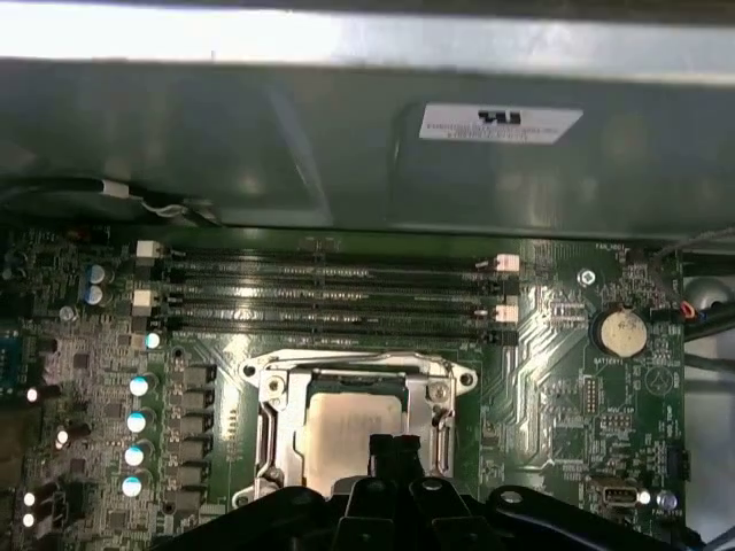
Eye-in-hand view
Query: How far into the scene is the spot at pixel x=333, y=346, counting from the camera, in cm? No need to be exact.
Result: approximately 20 cm
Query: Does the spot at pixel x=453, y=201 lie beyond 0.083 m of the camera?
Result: yes
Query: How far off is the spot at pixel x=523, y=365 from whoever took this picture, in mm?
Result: approximately 198 mm
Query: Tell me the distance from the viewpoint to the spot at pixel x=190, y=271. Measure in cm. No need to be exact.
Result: approximately 20 cm
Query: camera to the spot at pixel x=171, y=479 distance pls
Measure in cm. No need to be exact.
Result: approximately 19 cm
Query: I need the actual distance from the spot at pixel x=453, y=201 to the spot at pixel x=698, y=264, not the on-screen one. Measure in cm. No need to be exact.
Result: approximately 14 cm
